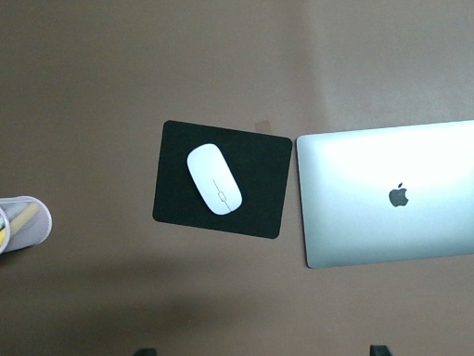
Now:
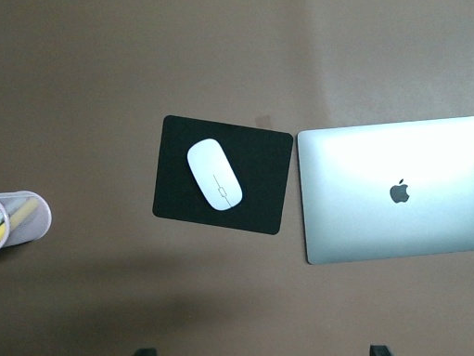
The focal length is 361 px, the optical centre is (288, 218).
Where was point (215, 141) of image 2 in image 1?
[215, 146]
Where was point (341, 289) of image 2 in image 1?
[341, 293]
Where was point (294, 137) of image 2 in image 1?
[293, 141]
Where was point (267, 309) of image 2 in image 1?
[267, 312]
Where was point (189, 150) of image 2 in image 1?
[189, 154]
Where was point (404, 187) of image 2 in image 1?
[403, 191]
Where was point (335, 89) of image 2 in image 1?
[334, 94]
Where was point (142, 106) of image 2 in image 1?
[142, 111]
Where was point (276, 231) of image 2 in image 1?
[276, 236]
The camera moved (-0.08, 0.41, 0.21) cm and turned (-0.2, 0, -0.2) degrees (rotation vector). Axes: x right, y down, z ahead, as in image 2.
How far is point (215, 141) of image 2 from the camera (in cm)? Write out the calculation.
Same point in image 1: (215, 146)
Lens distortion: small
Corrected for the turn = (215, 146) rotated by (0.2, 0, 0.2) degrees = (215, 144)
Shift in y = 144 - 141 = 3 px, too small to triangulate
Depth ~ 55.1 cm
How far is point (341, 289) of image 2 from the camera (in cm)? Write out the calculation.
Same point in image 1: (341, 293)
Lens distortion: small
Corrected for the turn = (341, 293) rotated by (0.2, 0, 0.2) degrees = (341, 292)
Shift in y = 292 - 289 = 3 px, too small to triangulate
Depth ~ 58.7 cm
